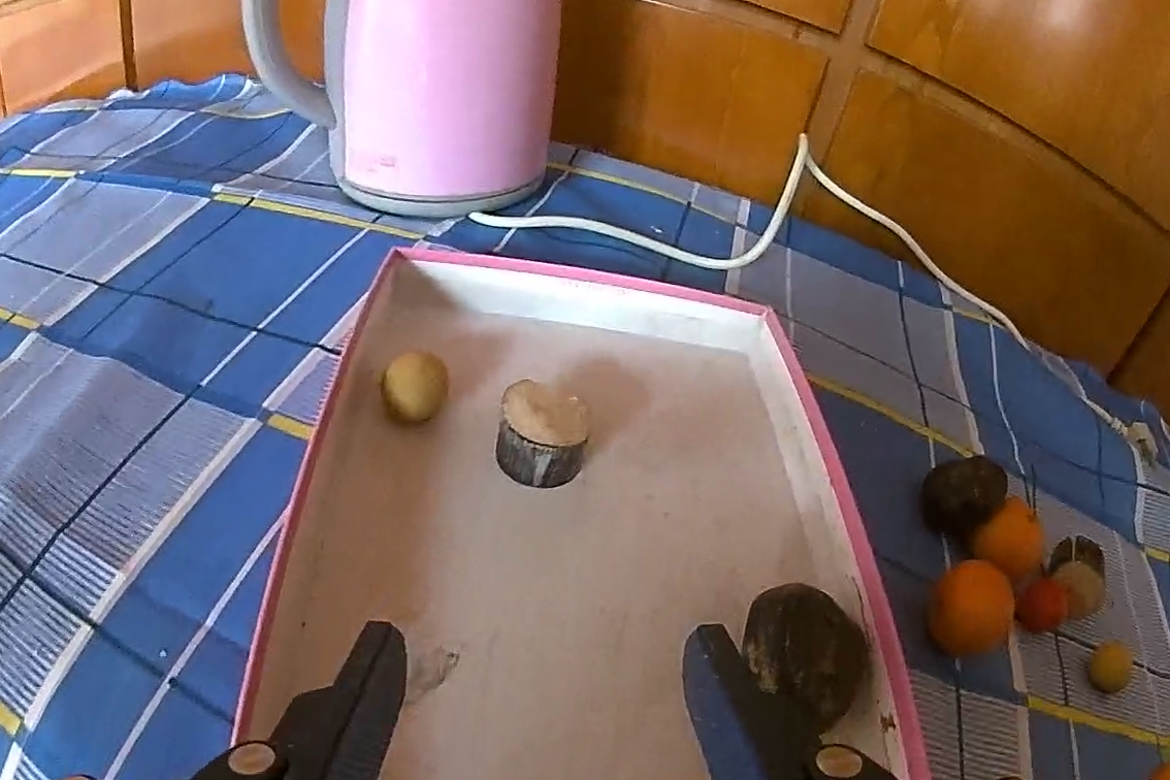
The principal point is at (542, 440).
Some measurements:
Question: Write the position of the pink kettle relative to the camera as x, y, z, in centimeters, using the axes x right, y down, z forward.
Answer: (-5.1, -23.8, 27.3)

